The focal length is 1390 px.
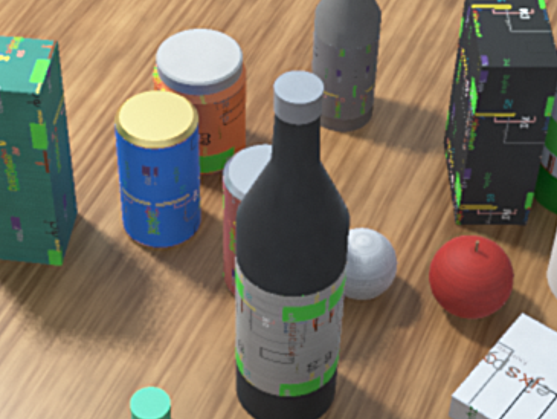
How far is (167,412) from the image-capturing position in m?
1.010

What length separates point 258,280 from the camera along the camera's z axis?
925mm

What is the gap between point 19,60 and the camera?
3.376ft

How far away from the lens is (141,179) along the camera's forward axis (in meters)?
1.096

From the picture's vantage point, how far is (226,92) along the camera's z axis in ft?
3.793

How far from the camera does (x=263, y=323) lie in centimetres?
95.3

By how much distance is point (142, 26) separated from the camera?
4.454ft

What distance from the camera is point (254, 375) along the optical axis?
3.286ft

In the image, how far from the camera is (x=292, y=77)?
0.849m
